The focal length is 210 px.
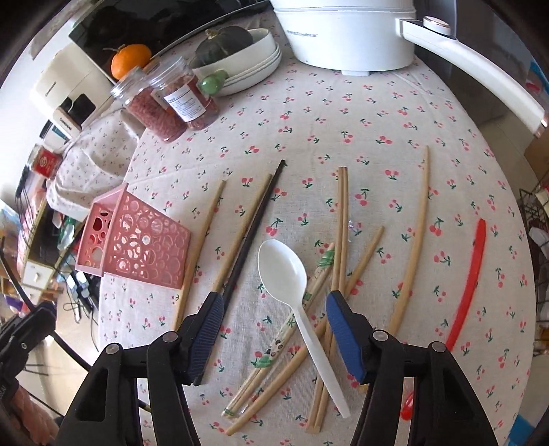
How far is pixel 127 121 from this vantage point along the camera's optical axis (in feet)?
1.23

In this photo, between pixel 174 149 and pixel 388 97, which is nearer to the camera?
pixel 388 97

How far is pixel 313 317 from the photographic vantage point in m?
0.16

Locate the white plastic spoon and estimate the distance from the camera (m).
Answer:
[285, 274], 0.166 m

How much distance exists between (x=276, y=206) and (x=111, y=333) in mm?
303

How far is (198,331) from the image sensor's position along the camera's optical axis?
0.08 metres

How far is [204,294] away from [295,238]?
10.3 cm

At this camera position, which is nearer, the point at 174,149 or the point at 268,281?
the point at 268,281

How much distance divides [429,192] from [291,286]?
6.06 inches

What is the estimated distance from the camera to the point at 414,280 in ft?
0.46

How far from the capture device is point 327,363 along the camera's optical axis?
0.444ft

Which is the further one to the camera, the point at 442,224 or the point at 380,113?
the point at 380,113

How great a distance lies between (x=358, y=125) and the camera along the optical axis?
0.20 m

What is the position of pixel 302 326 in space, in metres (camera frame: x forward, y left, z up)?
(0.149, -0.020, -0.064)

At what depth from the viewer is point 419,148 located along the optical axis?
0.17 m

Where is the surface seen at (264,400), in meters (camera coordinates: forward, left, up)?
(0.143, 0.010, -0.136)

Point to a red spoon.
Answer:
(470, 285)

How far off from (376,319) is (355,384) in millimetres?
55

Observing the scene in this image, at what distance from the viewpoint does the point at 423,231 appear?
0.487 feet
